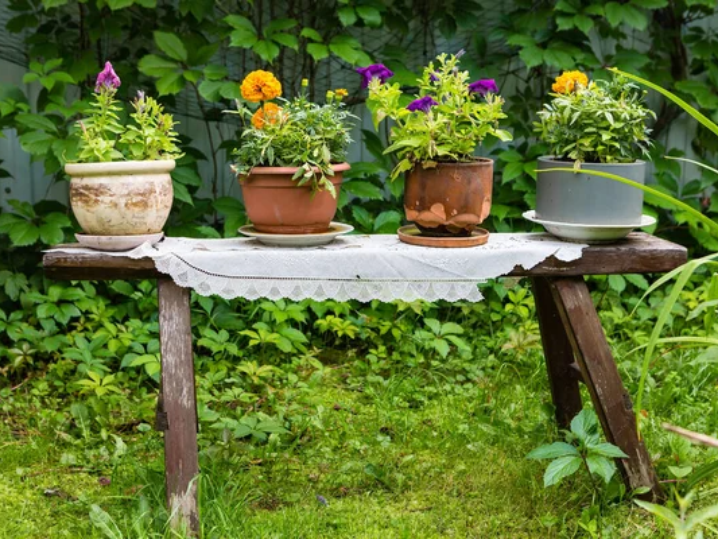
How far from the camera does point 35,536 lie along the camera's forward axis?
2485 millimetres

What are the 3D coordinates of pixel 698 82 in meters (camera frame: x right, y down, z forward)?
(1.53, -0.84, 4.22)

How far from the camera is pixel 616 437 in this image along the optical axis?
97.2 inches

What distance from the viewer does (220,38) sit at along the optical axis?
12.3 ft

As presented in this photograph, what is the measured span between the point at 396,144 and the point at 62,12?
2.32 metres

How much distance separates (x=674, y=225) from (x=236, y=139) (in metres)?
2.08

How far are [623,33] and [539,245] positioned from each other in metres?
2.21

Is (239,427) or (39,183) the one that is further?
(39,183)

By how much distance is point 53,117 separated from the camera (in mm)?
3637

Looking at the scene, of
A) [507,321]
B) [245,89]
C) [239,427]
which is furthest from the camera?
[507,321]

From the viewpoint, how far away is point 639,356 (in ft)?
12.4

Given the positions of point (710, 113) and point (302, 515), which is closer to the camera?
point (302, 515)

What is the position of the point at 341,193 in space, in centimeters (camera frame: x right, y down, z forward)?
(-7, -31, 378)

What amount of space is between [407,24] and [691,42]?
4.53 feet

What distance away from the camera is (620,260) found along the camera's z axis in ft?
7.94

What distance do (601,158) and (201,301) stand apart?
1848 millimetres

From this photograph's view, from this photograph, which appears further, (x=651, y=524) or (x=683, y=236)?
(x=683, y=236)

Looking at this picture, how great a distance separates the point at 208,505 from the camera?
2456 millimetres

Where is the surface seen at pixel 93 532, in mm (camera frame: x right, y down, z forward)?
(-677, 672, 2384)

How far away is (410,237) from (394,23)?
6.08ft

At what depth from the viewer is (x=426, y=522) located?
254 centimetres

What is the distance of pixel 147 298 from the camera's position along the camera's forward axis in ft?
12.5

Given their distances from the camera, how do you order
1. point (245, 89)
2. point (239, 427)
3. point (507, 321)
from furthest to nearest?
point (507, 321), point (239, 427), point (245, 89)
